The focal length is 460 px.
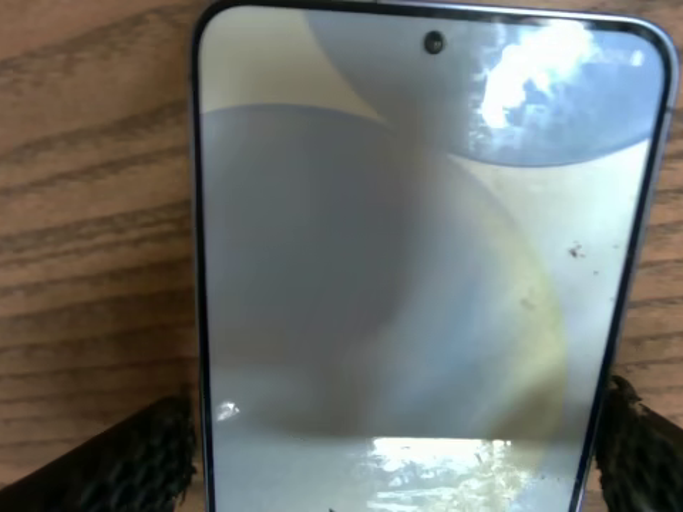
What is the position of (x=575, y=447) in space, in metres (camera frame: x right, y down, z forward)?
(0.049, 0.040, 0.092)

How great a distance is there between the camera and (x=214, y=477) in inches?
3.95

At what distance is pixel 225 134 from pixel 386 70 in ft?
0.095

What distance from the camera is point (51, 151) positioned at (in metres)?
0.086

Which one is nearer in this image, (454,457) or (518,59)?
(518,59)

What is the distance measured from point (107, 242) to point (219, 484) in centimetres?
5.5

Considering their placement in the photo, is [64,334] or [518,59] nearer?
[518,59]

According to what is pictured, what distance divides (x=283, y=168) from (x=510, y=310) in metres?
0.049

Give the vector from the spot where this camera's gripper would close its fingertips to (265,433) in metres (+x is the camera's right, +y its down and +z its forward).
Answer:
(-0.022, 0.002, 0.001)

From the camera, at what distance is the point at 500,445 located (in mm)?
93

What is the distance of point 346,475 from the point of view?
9.7cm

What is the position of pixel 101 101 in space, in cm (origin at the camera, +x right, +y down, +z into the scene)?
(-4.1, -2.7, 8.3)

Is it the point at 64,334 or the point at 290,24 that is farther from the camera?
the point at 64,334

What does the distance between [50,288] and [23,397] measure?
27mm

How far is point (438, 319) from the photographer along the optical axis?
86 mm

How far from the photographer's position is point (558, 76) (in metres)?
0.073

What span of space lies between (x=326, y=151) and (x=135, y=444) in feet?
0.185

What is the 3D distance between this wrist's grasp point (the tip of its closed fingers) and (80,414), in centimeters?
6.2

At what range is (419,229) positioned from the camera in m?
0.081

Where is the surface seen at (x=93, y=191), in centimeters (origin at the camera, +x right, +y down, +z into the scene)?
(-4.5, -1.2, 8.7)

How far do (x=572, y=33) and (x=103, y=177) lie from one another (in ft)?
0.276

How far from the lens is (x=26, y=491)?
0.060m

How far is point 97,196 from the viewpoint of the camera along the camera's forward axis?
0.088 meters

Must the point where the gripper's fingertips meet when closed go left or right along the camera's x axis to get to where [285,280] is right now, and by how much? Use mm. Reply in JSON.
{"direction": "left", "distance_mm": 17}
